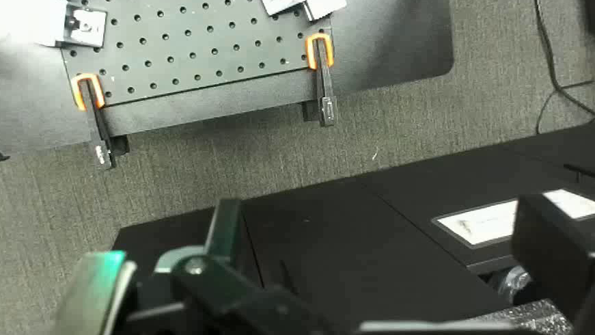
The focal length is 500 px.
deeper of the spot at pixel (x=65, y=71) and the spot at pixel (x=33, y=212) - the spot at pixel (x=33, y=212)
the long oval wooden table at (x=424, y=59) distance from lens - not in the image
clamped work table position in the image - (x=173, y=31)
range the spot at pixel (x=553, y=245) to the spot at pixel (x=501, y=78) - 151 centimetres
